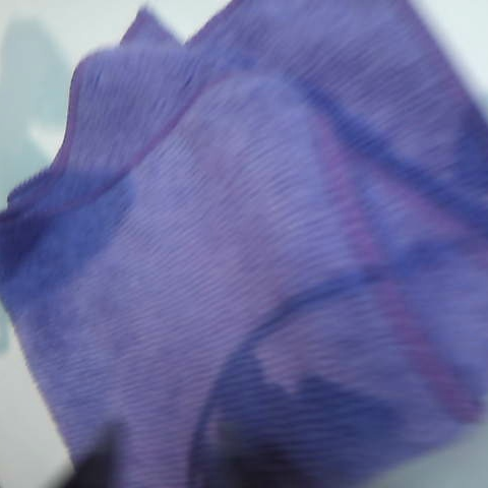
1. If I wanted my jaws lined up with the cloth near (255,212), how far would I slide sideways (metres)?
Right 0.020 metres
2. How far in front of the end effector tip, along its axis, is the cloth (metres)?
Around 0.066 metres
